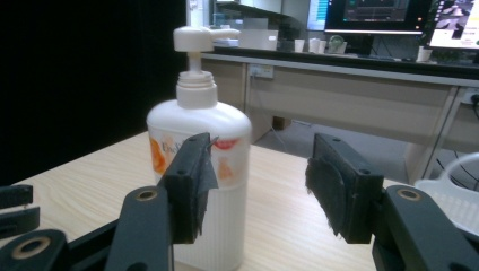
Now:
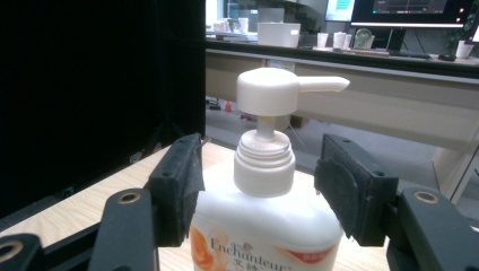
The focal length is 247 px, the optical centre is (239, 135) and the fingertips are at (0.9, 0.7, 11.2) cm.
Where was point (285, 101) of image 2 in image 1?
[201, 42]
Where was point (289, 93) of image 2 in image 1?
[202, 37]
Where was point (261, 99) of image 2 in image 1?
[185, 41]
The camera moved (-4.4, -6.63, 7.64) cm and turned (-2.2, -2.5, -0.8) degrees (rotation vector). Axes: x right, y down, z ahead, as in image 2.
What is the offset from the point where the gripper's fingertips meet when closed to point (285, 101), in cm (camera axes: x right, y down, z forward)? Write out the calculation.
In image 1: (201, 42)
Lens distortion: small
With the camera's turn undone = (201, 42) rotated by (2.2, 2.5, 0.8) degrees = (213, 31)
Parallax in x = 213 - 285 = -72 px
Pixels from centre = 213 - 239 = -26 px
Depth = (focal length * move right - pixels from centre * move ahead) / parallax = (247 * (-4.4) - (-26) * 7.64) / (-72) = (-1086.8 - (-198.64)) / (-72) = -888.16 / (-72) = 12.3 cm
Right of the camera = (x - centre x) * depth / focal length = (285 - 239) * 12.3 / 247 = 2.3 cm
Down from the camera = (y - centre y) * depth / focal length = (101 - 135) * 12.3 / 247 = -1.7 cm
Offset = (right, down, depth) - fingertips = (2.3, -1.7, 12.3) - (0.9, 0.7, 11.2) = (1.4, -2.4, 1.1) cm
Between the fingers? no
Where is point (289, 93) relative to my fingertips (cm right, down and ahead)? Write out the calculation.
In image 1: (202, 37)
Lens distortion: small
With the camera's turn undone = (202, 37) rotated by (2.2, 2.5, 0.8) degrees = (214, 26)
Parallax in x = 214 - 289 = -75 px
Pixels from centre = 214 - 239 = -25 px
Depth = (focal length * move right - pixels from centre * move ahead) / parallax = (247 * (-4.4) - (-25) * 7.64) / (-75) = (-1086.8 - (-191)) / (-75) = -895.8 / (-75) = 11.9 cm
Right of the camera = (x - centre x) * depth / focal length = (289 - 239) * 11.9 / 247 = 2.4 cm
Down from the camera = (y - centre y) * depth / focal length = (93 - 135) * 11.9 / 247 = -2.0 cm
Offset = (right, down, depth) - fingertips = (2.4, -2.0, 11.9) - (0.9, 0.7, 11.2) = (1.5, -2.7, 0.7) cm
Between the fingers? no
